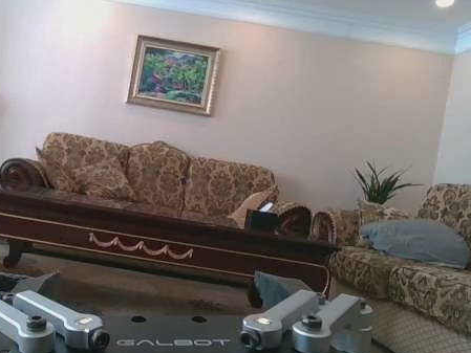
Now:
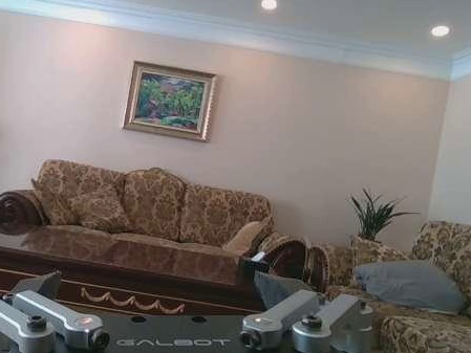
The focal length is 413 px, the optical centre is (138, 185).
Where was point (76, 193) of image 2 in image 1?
[80, 164]
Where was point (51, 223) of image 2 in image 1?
[56, 189]
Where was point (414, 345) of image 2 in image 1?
[424, 287]
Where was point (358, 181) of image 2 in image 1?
[361, 155]
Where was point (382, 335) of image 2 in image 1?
[390, 285]
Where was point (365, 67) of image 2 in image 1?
[369, 41]
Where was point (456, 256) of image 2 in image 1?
[463, 214]
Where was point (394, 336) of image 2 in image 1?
[403, 283]
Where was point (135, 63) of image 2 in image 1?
[139, 37]
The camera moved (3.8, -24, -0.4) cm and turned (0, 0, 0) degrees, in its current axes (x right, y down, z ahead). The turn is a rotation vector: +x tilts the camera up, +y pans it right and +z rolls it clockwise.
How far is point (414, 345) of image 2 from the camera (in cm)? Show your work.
In image 1: (424, 287)
Lens distortion: small
Without the rotation = (424, 287) rotated by (0, 0, 0) degrees = (424, 287)
Disparity in y = 287 - 345 = -58 px
Pixels from centre = 287 - 185 = 102 px
Depth = (focal length * move down - pixels from centre * move ahead) / disparity = (413 * (-24) - 102 * (-0.4)) / (-58) = (-9912 - (-40.8)) / (-58) = -9871.2 / (-58) = 170.2 cm
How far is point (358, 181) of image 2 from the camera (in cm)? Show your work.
In image 1: (361, 155)
Lens distortion: small
Without the rotation = (361, 155) rotated by (0, 0, 0) degrees = (361, 155)
Disparity in y = 155 - 181 = -26 px
Pixels from centre = 155 - 185 = -30 px
Depth = (focal length * move down - pixels from centre * move ahead) / disparity = (413 * (-24) - (-30) * (-0.4)) / (-26) = (-9912 - 12) / (-26) = -9924 / (-26) = 381.7 cm
